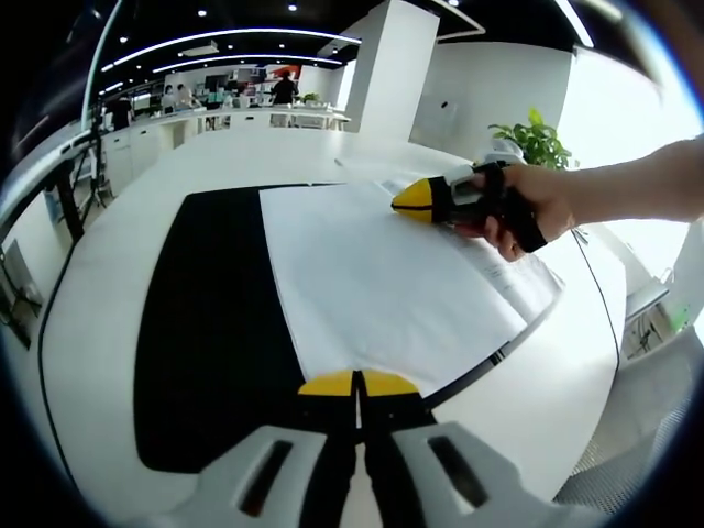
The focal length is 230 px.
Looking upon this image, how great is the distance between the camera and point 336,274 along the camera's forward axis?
0.183 m

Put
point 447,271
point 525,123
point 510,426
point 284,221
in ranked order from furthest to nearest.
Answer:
point 525,123
point 284,221
point 447,271
point 510,426

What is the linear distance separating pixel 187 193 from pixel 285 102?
4533mm

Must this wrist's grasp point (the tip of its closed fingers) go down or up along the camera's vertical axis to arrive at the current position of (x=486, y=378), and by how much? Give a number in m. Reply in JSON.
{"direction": "down", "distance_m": 0.022}

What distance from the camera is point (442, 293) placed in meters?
0.184

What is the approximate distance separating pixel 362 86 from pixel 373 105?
0.302m

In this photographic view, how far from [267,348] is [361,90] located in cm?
307.2

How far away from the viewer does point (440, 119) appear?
8.963 ft

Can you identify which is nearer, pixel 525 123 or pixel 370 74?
pixel 525 123

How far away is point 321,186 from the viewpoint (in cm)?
32.1

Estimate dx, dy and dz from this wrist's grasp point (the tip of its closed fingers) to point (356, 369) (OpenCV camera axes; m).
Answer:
(-0.003, 0.002, 0.009)

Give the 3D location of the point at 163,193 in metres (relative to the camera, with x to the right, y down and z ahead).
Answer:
(-0.295, -0.110, 0.253)

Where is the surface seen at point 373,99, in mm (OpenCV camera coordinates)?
(215, -1970, 2264)

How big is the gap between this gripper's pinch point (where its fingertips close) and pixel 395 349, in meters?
0.032

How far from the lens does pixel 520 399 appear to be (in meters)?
0.116

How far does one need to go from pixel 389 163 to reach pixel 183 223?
1.614ft

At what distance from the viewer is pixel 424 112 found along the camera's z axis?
9.697ft

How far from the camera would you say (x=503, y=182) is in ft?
0.658

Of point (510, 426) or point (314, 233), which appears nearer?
point (510, 426)

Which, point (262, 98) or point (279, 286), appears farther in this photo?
point (262, 98)

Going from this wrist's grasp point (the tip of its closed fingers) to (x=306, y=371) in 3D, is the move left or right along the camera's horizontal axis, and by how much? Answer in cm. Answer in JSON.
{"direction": "left", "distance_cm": 3.1}

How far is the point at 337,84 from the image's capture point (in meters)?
5.518

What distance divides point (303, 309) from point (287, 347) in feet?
0.098

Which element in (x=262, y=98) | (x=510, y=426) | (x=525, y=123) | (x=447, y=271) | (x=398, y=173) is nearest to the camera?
(x=510, y=426)

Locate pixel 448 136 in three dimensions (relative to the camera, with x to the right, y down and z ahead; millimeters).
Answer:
(1301, -1788, 2719)

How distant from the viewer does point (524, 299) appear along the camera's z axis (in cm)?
19.3

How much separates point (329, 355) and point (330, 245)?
0.359 feet
